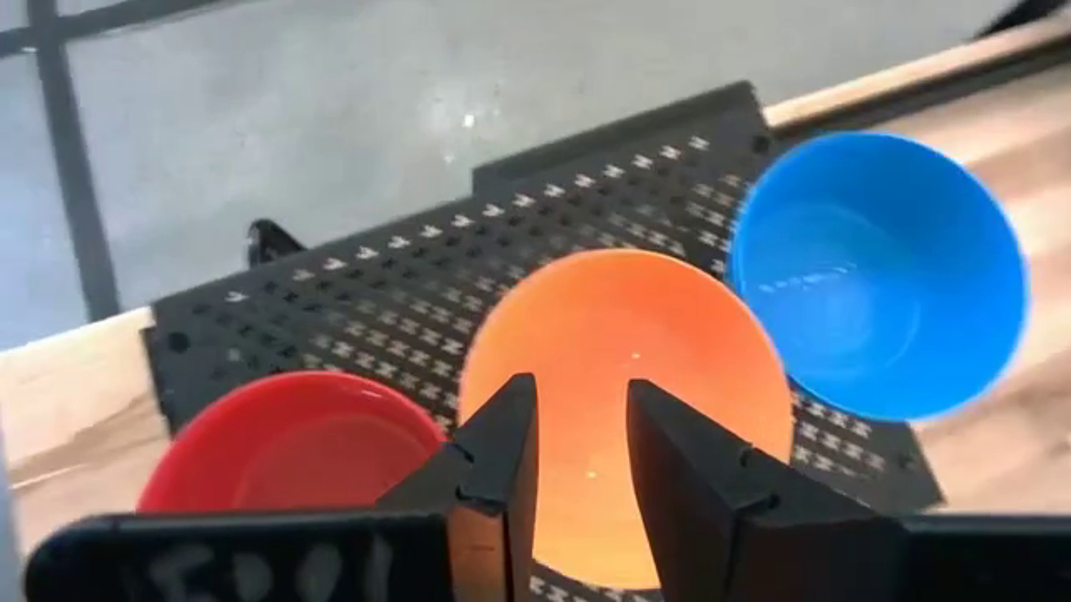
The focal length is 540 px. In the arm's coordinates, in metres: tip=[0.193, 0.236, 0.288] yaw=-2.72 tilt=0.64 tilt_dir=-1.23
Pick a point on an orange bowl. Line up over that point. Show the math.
Orange bowl: at (620, 362)
Where the gripper would land: (552, 431)
Gap right in the image ≈ 0.027 m
Gap up in the image ≈ 0.026 m
Image right, in the arm's axes = (cos(yaw), sin(yaw)) = (cos(-2.72), sin(-2.72)) = (-0.912, -0.409)
Image up, in the arm's axes = (-sin(yaw), cos(yaw)) = (0.409, -0.912)
Move = gap right × image right + gap up × image up = 0.027 × (-0.912, -0.409) + 0.026 × (0.409, -0.912) = (-0.014, -0.035) m
Goal = tip + move = (0.193, 0.236) + (-0.014, -0.035) = (0.179, 0.201) m
Length of the move = √((-0.014)² + (-0.035)²) = 0.038 m
Lined up before the move (within 0.02 m)? 0.038 ≥ 0.02, so no
